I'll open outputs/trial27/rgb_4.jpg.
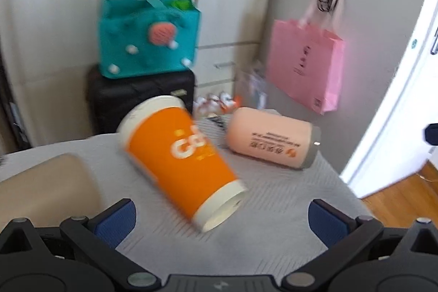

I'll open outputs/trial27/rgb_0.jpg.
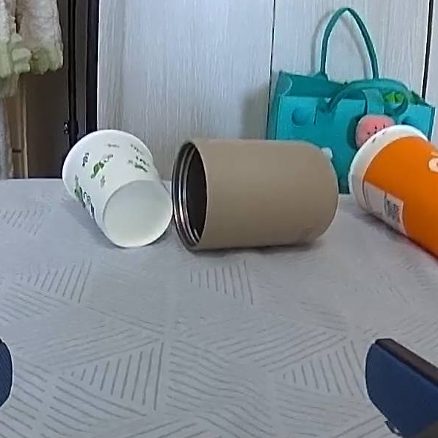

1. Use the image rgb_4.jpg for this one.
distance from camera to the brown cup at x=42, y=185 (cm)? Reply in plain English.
I'd estimate 19.0 cm.
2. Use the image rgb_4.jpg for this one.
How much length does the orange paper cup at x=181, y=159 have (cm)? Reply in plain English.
Roughly 15.1 cm at its longest.
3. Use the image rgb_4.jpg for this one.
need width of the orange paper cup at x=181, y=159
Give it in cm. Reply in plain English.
7.0 cm
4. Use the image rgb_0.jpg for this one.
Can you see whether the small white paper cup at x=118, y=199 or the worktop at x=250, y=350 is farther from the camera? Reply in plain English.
The small white paper cup is the farther one.
